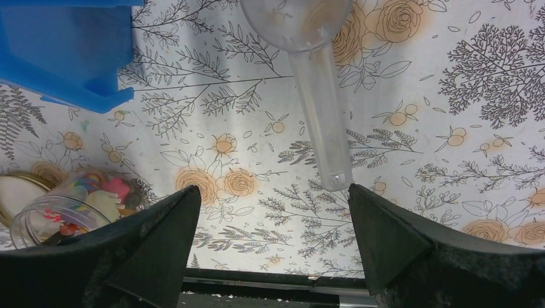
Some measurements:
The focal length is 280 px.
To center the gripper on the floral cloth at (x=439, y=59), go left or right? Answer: Right.
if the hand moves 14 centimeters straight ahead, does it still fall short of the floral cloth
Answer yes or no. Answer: No.
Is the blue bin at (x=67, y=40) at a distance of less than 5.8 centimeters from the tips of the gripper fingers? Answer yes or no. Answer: No.
